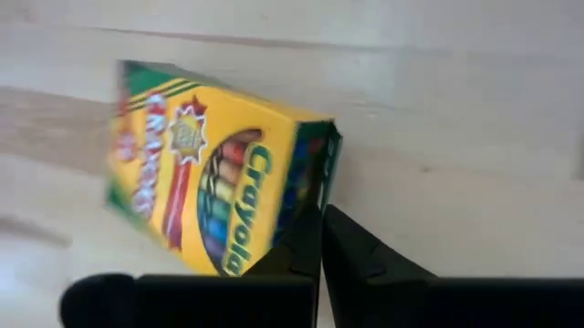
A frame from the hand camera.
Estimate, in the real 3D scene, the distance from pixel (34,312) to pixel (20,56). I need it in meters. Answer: 0.173 m
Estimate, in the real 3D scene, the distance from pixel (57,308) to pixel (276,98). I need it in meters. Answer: 0.203 m
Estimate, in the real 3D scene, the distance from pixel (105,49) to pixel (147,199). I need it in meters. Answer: 0.107 m
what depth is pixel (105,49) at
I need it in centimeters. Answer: 17.2 cm
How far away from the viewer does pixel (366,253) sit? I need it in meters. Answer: 0.067 m
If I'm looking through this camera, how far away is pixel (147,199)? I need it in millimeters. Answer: 123 mm
